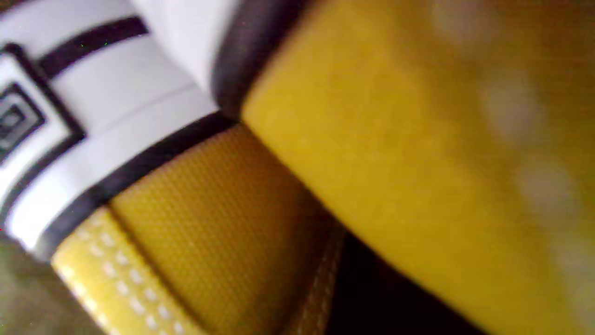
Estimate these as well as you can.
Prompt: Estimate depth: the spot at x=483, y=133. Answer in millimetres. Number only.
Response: 40

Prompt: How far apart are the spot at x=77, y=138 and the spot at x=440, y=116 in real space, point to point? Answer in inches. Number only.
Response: 2.6

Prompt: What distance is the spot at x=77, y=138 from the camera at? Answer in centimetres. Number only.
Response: 4.9

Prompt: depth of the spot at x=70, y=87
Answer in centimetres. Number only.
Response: 4.9

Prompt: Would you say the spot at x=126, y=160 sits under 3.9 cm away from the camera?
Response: no

